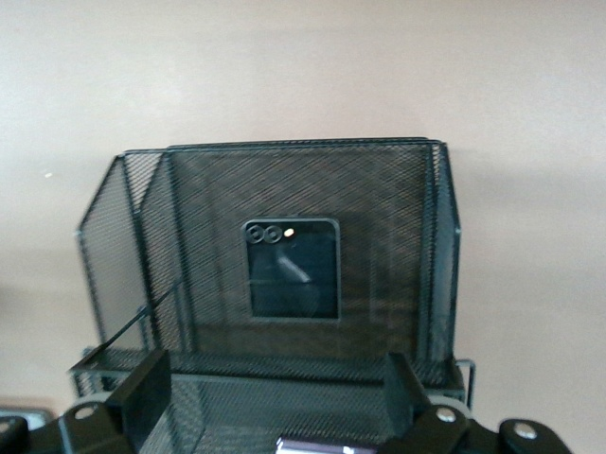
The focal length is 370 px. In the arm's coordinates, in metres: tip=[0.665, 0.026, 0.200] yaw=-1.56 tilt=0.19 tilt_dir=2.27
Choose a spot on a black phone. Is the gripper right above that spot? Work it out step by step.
Black phone: at (294, 255)
Where the gripper would land: (311, 273)
Error right in the picture ≈ -0.013 m
Error up in the picture ≈ 0.013 m
Picture right, in the arm's axes = (cos(yaw), sin(yaw)) = (cos(-1.56), sin(-1.56)) = (0.011, -1.000)
Picture up, in the arm's axes = (-sin(yaw), cos(yaw)) = (1.000, 0.011)
Move = error right · picture right + error up · picture up = -0.013 · (0.011, -1.000) + 0.013 · (1.000, 0.011) = (0.013, 0.013) m
Target = tip + move = (0.665, 0.026) + (0.013, 0.013) = (0.678, 0.039) m
Distance to move = √(0.013² + 0.013²) = 0.018 m
Lined up (within 0.02 m)? 0.018 < 0.02, so yes
